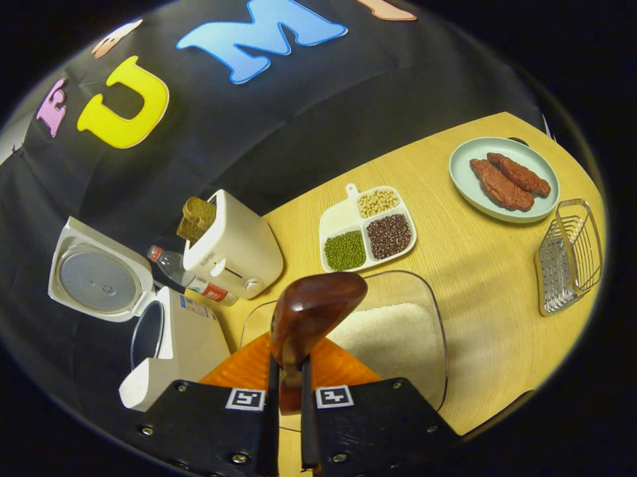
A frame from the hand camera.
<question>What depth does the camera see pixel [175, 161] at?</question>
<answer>45.2 cm.</answer>
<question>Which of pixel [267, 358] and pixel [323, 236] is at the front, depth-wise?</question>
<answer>Pixel [267, 358].</answer>
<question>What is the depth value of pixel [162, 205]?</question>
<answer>53.3 cm.</answer>
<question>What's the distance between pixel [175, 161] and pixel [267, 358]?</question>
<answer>59.8 cm.</answer>
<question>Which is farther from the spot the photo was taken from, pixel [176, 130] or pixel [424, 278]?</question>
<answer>Pixel [176, 130].</answer>
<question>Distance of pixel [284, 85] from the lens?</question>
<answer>36.8 cm.</answer>
